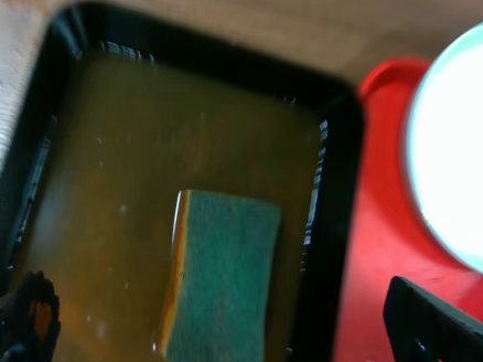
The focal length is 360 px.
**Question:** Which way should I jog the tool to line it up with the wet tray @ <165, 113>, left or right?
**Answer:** left

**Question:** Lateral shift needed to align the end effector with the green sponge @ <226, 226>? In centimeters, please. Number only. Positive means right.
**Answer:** +0.3

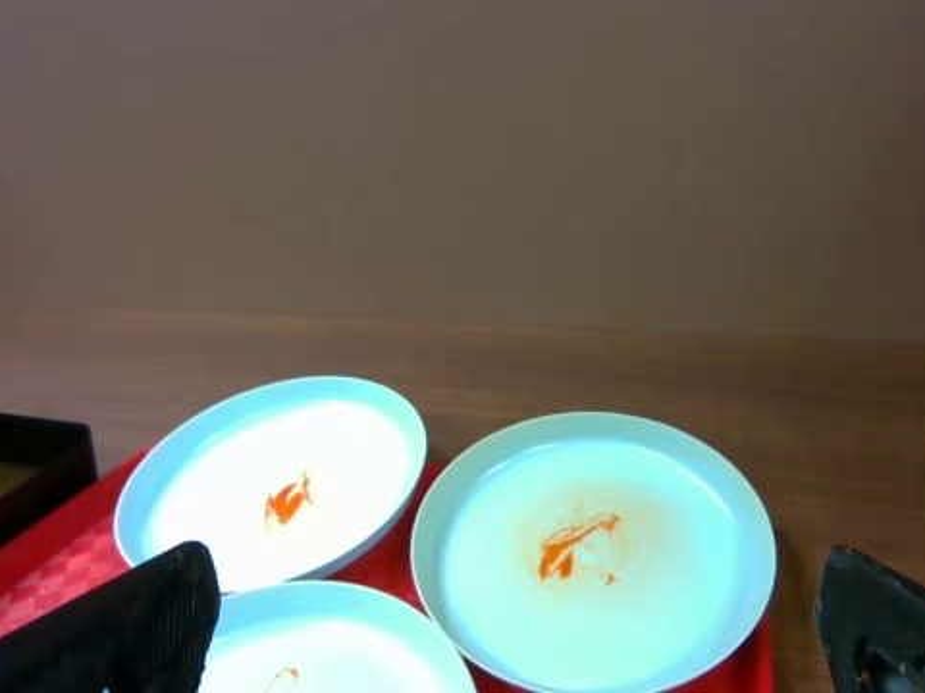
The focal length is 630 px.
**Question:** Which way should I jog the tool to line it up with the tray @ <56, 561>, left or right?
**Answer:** left

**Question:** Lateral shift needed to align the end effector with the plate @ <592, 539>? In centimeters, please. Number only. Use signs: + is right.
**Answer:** +4.0

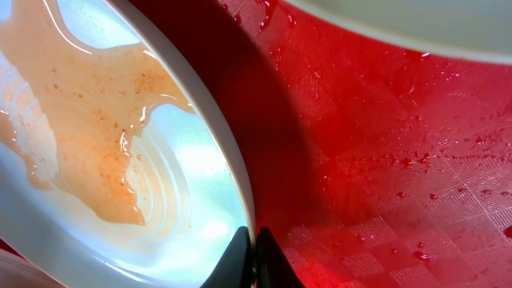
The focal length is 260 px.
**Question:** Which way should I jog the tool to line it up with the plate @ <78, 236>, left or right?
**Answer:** left

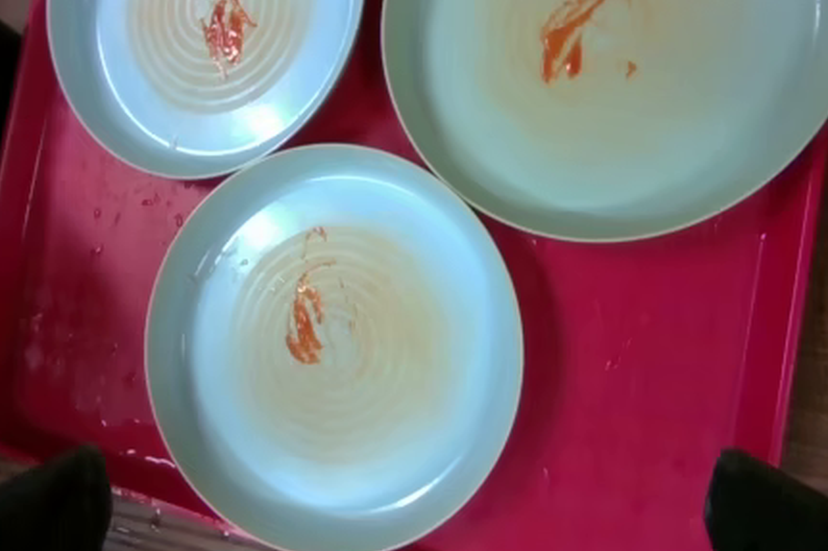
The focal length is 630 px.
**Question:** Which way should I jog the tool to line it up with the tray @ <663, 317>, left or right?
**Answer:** right

